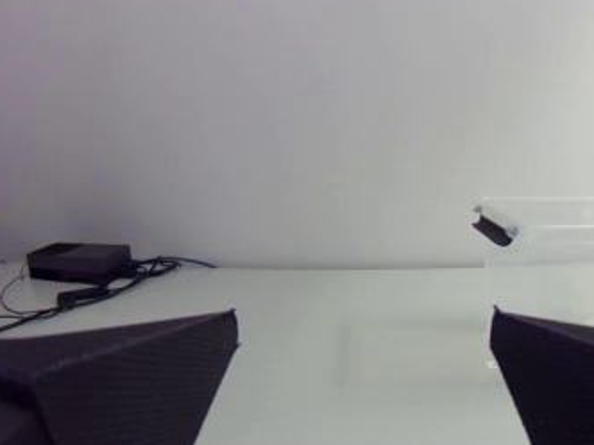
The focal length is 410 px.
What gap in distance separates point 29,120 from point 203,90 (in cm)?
53.1

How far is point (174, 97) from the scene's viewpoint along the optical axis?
802 mm

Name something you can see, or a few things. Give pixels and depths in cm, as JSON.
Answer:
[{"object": "container", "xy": [593, 238], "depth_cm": 28.7}]

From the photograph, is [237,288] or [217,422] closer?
[217,422]

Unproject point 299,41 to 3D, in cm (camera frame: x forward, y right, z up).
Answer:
(73.4, -0.4, 34.9)

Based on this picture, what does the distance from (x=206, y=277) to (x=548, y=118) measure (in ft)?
2.47

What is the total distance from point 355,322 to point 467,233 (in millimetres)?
346

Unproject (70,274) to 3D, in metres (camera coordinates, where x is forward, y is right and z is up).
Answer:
(0.756, -0.481, -0.108)

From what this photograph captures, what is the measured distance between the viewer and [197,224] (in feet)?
2.79

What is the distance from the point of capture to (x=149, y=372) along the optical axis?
68 mm

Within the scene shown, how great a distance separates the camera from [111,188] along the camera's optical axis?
87.2 cm

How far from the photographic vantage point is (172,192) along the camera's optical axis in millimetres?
846

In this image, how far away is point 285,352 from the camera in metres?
0.48

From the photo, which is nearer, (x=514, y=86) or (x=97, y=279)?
(x=514, y=86)

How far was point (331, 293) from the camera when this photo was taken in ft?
2.20

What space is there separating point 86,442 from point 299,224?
29.98 inches

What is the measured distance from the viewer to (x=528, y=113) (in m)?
0.68

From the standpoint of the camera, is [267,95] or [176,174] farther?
[176,174]
